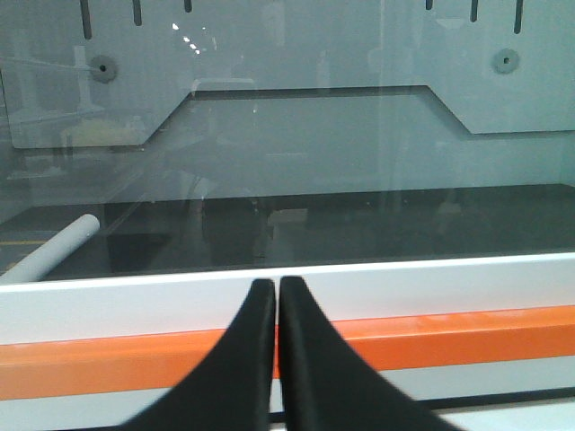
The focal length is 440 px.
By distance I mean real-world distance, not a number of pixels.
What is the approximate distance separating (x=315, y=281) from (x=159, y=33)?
2.477ft

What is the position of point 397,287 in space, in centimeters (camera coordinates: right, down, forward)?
(7.8, 5.7, 28.0)

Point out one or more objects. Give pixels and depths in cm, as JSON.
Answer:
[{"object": "perforated back panel", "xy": [296, 54], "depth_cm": 90.9}]

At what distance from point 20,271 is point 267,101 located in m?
0.59

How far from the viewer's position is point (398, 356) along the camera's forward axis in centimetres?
26.8

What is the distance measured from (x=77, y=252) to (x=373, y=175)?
0.64 m

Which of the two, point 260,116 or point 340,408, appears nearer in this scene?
point 340,408

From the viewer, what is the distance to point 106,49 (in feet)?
2.86

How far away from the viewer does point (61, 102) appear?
0.89 metres

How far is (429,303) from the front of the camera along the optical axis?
0.28 metres

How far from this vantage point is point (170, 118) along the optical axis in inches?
36.62

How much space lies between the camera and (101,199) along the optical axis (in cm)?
96.5

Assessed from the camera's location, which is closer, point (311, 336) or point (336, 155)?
point (311, 336)

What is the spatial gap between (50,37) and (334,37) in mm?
559

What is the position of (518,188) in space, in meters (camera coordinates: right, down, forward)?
(0.569, -0.025, 1.029)

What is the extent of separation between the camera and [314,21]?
90.0 cm

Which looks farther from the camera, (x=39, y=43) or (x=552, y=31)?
(x=552, y=31)

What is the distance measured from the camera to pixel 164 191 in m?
0.97
